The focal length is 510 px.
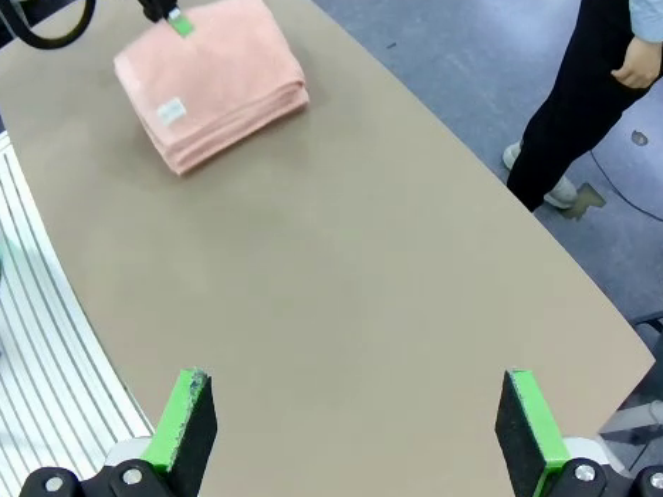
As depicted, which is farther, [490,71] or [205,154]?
[490,71]

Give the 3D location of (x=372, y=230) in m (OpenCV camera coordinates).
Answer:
(0.056, -0.024, 0.703)

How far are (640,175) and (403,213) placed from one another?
1.492 metres

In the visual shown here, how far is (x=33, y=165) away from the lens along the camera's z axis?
29.54 inches

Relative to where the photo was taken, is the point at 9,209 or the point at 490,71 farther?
the point at 490,71

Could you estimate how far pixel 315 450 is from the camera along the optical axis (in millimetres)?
594

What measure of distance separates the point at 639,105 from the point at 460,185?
5.396 feet

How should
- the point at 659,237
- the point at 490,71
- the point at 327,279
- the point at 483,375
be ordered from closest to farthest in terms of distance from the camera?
the point at 483,375, the point at 327,279, the point at 659,237, the point at 490,71

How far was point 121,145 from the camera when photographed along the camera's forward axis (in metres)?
0.761

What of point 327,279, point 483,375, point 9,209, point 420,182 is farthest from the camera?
point 9,209

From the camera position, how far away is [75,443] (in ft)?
2.364

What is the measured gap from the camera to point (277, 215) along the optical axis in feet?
2.336

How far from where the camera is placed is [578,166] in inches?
67.86

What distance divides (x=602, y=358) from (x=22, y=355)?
0.928 m

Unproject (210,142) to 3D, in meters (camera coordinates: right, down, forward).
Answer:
(-0.173, -0.151, 0.710)

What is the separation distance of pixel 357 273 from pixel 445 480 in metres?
0.293

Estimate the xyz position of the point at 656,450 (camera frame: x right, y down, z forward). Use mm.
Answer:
(1040, 658, 1327)

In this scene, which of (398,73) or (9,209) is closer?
(9,209)

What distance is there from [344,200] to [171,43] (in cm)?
34.6

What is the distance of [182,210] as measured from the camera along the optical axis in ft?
2.350

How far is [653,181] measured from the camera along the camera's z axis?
1.699 m

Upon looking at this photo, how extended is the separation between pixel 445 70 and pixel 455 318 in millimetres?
1520

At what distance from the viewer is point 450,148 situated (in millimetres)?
754
